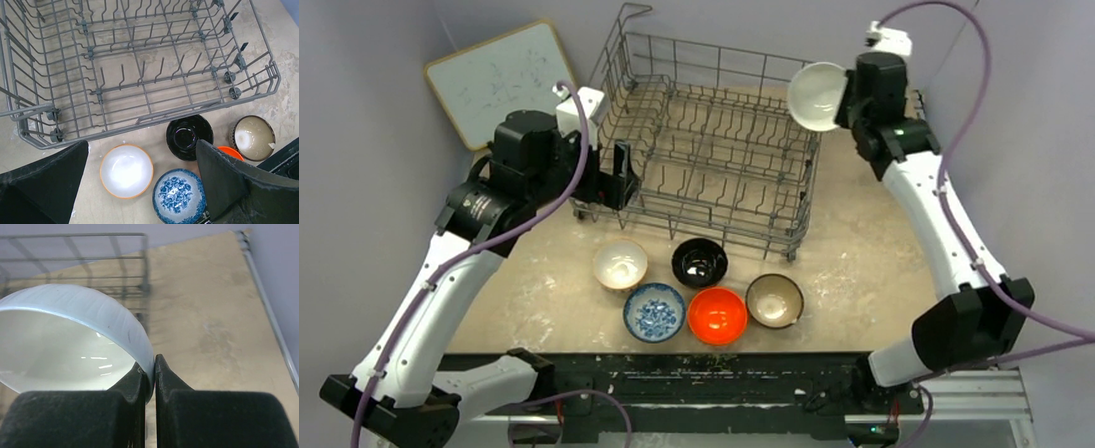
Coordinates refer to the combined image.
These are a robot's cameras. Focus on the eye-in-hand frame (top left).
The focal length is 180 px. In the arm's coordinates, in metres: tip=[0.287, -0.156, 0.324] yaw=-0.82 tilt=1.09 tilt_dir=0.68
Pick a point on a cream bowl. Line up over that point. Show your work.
Cream bowl: pixel (126, 170)
Where the gripper would land: (130, 155)
Gap right in the image: about -0.009 m
Gap up in the image: about -0.036 m
Image right, in the arm's axes = (cos(yaw), sin(yaw)) = (cos(-0.82), sin(-0.82)) = (0.682, -0.731)
Image up, in the arm's axes = (-sin(yaw), cos(yaw)) = (0.731, 0.682)
Move = gap right * image right + gap up * image up = -0.009 * (0.682, -0.731) + (-0.036) * (0.731, 0.682) = (-0.032, -0.018) m
New position = tip + move = (0.287, -0.156) + (-0.032, -0.018) = (0.255, -0.174) m
Distance to move = sqrt((-0.032)^2 + (-0.018)^2) = 0.037 m
Lined up before the move (within 0.02 m)? 0.037 >= 0.02, so no
